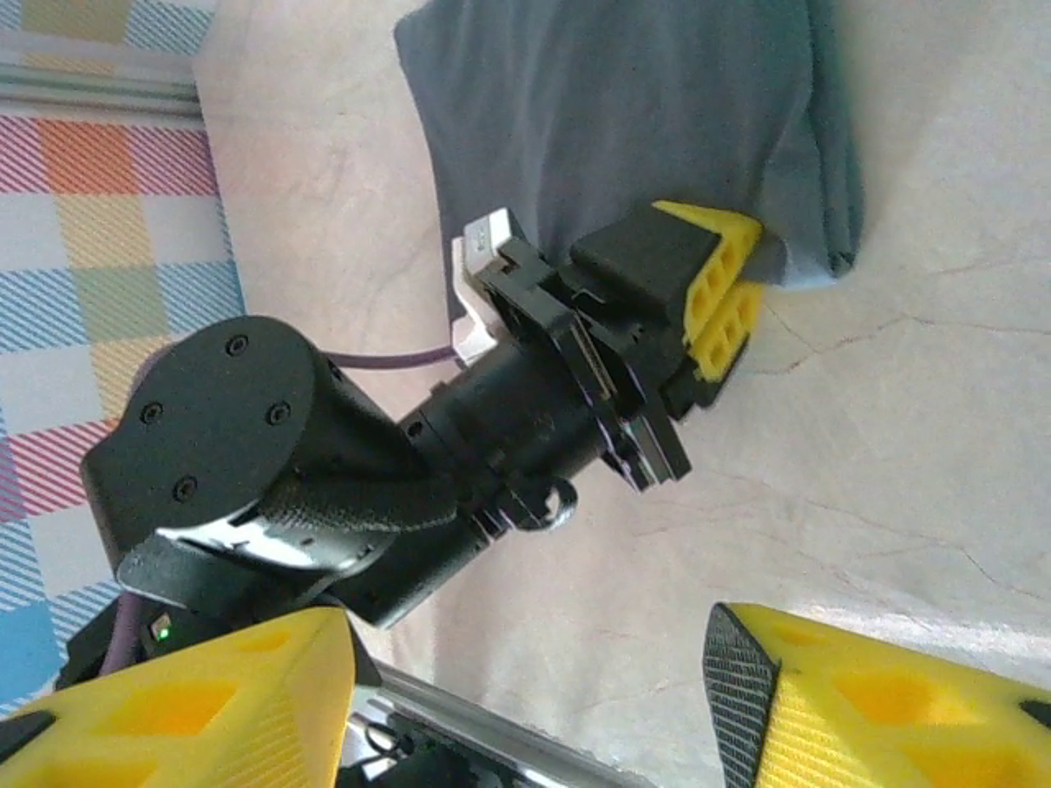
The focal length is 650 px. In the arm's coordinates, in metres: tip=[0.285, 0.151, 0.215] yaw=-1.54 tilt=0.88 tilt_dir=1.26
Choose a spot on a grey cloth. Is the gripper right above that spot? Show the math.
Grey cloth: at (570, 114)
Where the gripper would land: (963, 414)
Gap right in the image ≈ -0.186 m
Gap up in the image ≈ 0.131 m
Image right, in the arm's axes = (cos(yaw), sin(yaw)) = (cos(-1.54), sin(-1.54)) = (0.031, -1.000)
Image up, in the arm's axes = (-sin(yaw), cos(yaw)) = (1.000, 0.031)
Move = gap right × image right + gap up × image up = -0.186 × (0.031, -1.000) + 0.131 × (1.000, 0.031) = (0.125, 0.190) m
Target = tip + move = (0.285, 0.151) + (0.125, 0.190) = (0.410, 0.341) m
Distance to move = √(0.125² + 0.190²) = 0.227 m
Lined up (within 0.02 m)? 0.227 ≥ 0.02, so no
